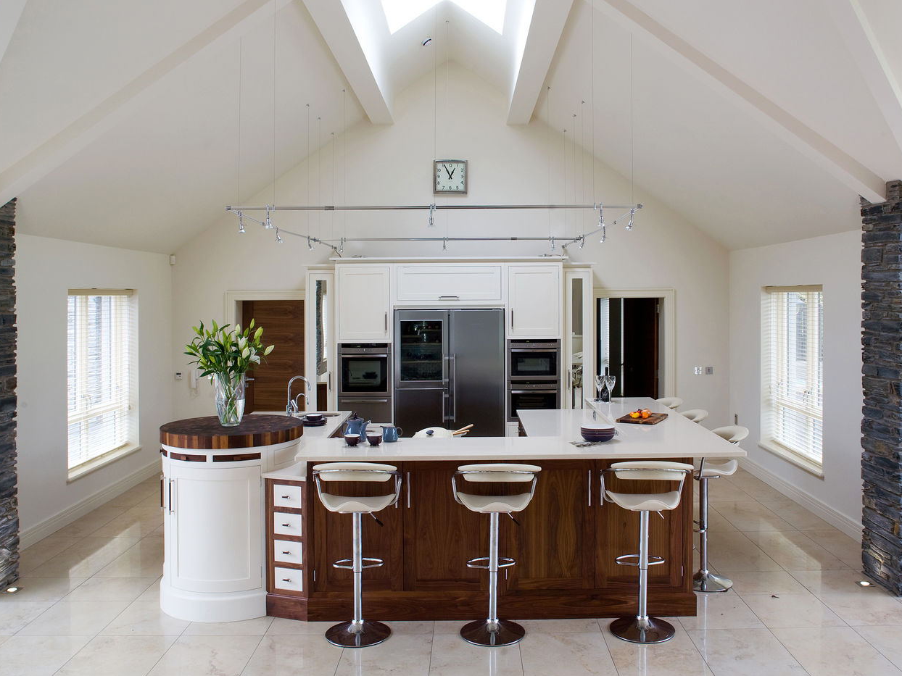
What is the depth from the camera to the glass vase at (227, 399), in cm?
437.1
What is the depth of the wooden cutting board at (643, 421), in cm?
502.0
